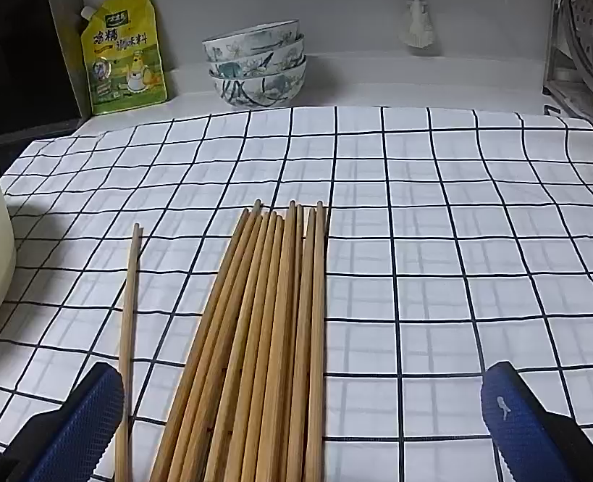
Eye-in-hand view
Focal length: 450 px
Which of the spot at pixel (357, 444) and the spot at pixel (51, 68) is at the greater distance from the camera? the spot at pixel (51, 68)
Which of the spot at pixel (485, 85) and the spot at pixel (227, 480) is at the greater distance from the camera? the spot at pixel (485, 85)
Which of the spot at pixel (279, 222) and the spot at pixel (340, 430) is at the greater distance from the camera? the spot at pixel (279, 222)
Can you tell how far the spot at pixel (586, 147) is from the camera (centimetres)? about 36.9cm
